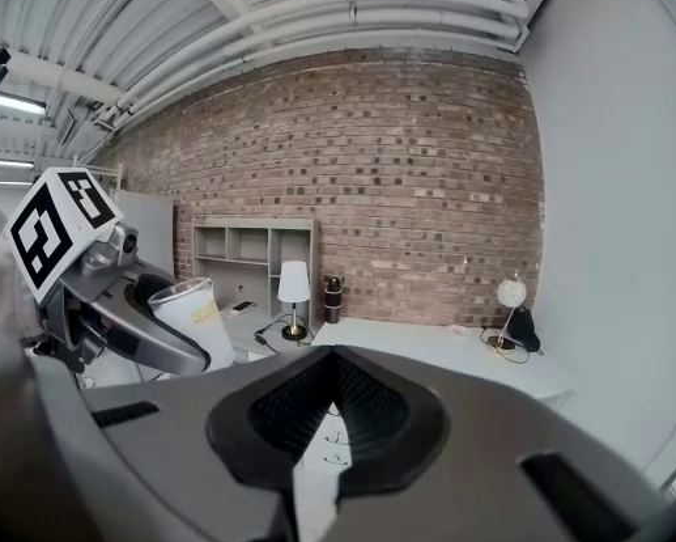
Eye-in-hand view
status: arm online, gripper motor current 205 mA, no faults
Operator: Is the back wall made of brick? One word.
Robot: Yes
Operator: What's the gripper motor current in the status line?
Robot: 205 mA
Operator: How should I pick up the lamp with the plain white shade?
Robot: Grip the stem, not the shade.
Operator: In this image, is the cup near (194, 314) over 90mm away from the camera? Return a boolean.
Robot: True
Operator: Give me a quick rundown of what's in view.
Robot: A gray gripper fills the foreground, and another gripper with black-and-white marker tags on top is at the left holding a white cup-like container. Behind them are white desks with two lamps, a dark bottle and a shelf unit. The back wall is brick, with white pipes running along the ceiling.
